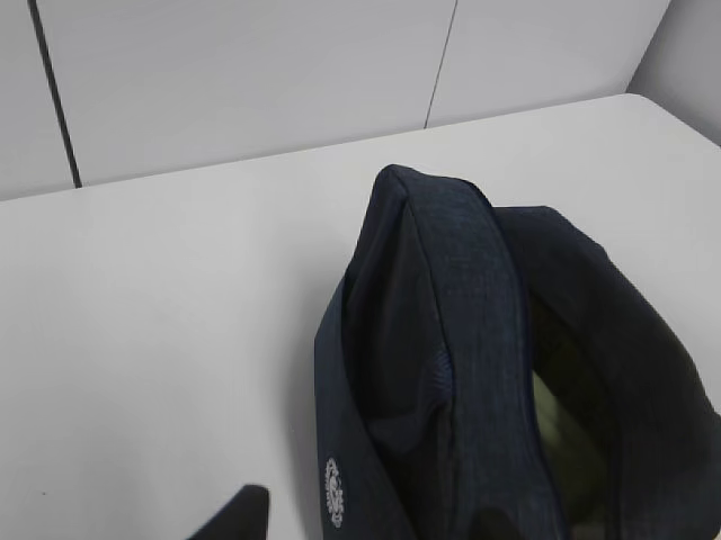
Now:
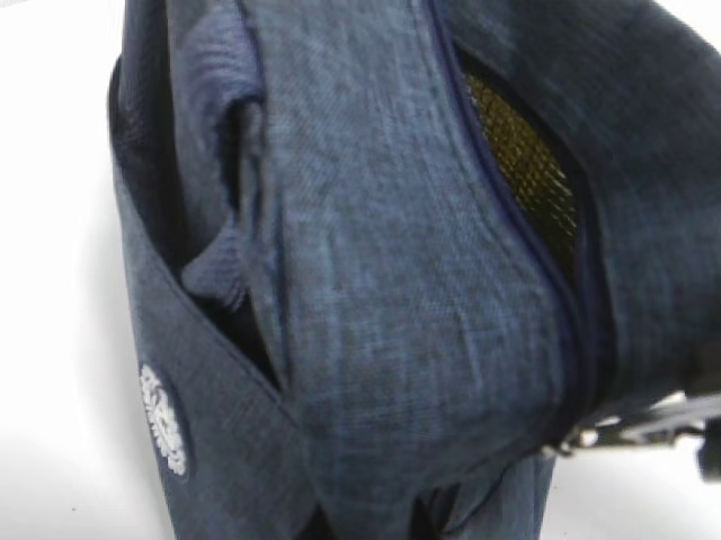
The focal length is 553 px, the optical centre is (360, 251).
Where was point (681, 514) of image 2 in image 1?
out of view
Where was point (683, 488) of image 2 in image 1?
out of view
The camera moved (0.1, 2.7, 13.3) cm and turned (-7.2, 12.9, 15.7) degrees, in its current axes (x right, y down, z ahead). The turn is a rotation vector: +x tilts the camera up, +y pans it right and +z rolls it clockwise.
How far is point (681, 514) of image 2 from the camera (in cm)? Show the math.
In image 1: out of view, so can't triangulate
Depth by eye ≈ 24.6 cm
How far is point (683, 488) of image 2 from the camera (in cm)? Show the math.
In image 1: out of view, so can't triangulate
Depth by eye ≈ 25.3 cm
